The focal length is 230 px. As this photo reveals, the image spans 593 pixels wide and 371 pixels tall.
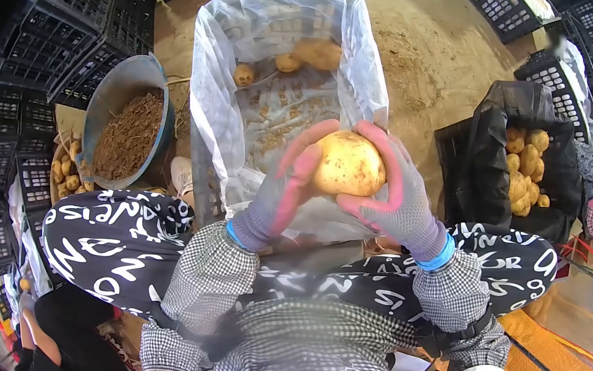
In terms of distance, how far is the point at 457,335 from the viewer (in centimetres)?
22.3

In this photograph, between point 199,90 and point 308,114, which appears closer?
point 199,90

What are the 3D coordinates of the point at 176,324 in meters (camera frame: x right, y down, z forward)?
(-0.164, 0.177, 0.239)

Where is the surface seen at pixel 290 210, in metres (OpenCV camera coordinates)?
(-0.007, 0.027, 0.251)

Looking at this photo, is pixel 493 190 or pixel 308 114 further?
pixel 308 114

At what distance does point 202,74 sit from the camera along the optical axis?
375 millimetres

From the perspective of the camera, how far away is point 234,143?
0.541 m

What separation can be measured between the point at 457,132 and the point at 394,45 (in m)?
0.372

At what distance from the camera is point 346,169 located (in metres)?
0.227

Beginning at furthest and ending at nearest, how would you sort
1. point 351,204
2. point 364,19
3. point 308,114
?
1. point 308,114
2. point 364,19
3. point 351,204

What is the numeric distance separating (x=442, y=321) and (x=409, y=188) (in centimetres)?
20.2

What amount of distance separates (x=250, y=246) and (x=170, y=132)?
0.573m

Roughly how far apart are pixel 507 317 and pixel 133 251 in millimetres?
777

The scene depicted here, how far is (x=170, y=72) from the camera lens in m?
0.685

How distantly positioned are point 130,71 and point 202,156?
533 mm

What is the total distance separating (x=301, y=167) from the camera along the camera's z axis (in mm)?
239

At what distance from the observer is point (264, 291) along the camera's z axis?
1.146ft

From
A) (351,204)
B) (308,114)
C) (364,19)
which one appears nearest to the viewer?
(351,204)

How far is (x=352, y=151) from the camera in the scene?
227 millimetres

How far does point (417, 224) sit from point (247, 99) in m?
0.567

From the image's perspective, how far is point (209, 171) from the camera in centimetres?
41.8

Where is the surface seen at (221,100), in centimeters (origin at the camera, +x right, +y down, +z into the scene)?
(-15.5, -17.3, 43.7)
